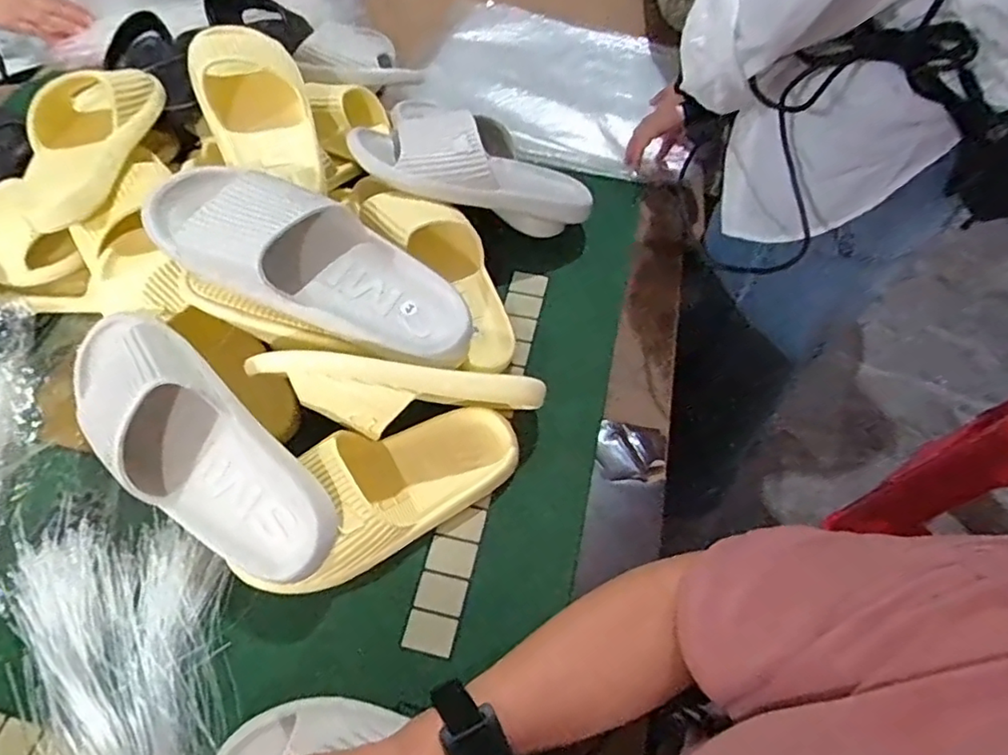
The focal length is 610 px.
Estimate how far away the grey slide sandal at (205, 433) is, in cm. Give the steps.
Endpoints: (85, 336), (309, 576)
Actual size ≈ 25.9 cm
Apparent size = √((309 - 85)² + (576 - 336)²) = 328 px
Distance from the camera = focal length × actual size / apparent size = 610 × 25.9 / 328 = 48.2 cm
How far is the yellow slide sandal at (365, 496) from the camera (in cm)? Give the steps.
Endpoints: (236, 576), (498, 412)
Actual size ≈ 26.1 cm
Apparent size = √((498 - 236)² + (576 - 412)²) = 309 px
Distance from the camera = focal length × actual size / apparent size = 610 × 26.1 / 309 = 51.5 cm
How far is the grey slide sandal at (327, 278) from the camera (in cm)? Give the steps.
Endpoints: (142, 211), (473, 325)
Actual size ≈ 30.0 cm
Apparent size = √((473 - 142)² + (325 - 211)²) = 350 px
Distance from the camera = focal length × actual size / apparent size = 610 × 30.0 / 350 = 52.3 cm
